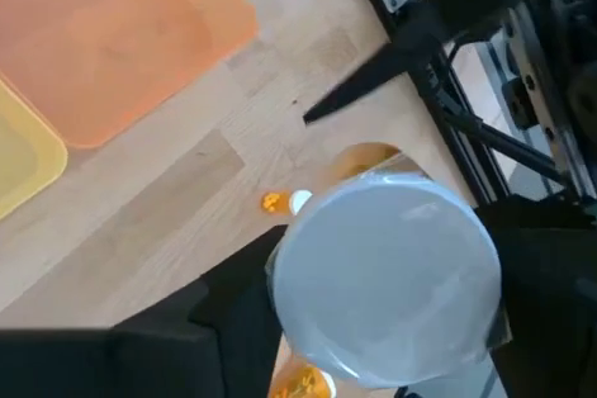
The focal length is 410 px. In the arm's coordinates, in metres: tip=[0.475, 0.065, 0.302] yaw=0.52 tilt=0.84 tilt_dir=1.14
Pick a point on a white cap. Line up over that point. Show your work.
White cap: at (383, 278)
Going straight down, the gripper lands at: (105, 225)
Error right in the image: about -0.020 m, after correcting for the viewing angle (in raw pixels, the point is right of the landing spot)
Error up in the image: about -0.005 m
Image right, in the arm's axes = (cos(yaw), sin(yaw)) = (cos(0.52), sin(0.52)) = (0.868, 0.497)
Image up, in the arm's axes = (-sin(yaw), cos(yaw)) = (-0.497, 0.868)
Move = error right * image right + error up * image up = -0.020 * (0.868, 0.497) + (-0.005) * (-0.497, 0.868) = (-0.015, -0.014) m
Target = tip + move = (0.475, 0.065) + (-0.015, -0.014) = (0.460, 0.051) m
Distance to move = sqrt((-0.015)^2 + (-0.014)^2) = 0.021 m
Already lined up (within 0.02 m)? 0.021 >= 0.02, so no
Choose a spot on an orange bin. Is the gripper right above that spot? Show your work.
Orange bin: at (122, 29)
Going straight down, the gripper lands at: (105, 225)
Error right in the image: about 0.004 m
Error up in the image: about 0.164 m
Image right, in the arm's axes = (cos(yaw), sin(yaw)) = (cos(0.52), sin(0.52)) = (0.868, 0.497)
Image up, in the arm's axes = (-sin(yaw), cos(yaw)) = (-0.497, 0.868)
Move = error right * image right + error up * image up = 0.004 * (0.868, 0.497) + 0.164 * (-0.497, 0.868) = (-0.078, 0.144) m
Target = tip + move = (0.475, 0.065) + (-0.078, 0.144) = (0.397, 0.209) m
Distance to move = sqrt((-0.078)^2 + 0.144^2) = 0.164 m
Lined up (within 0.02 m)? 0.164 >= 0.02, so no
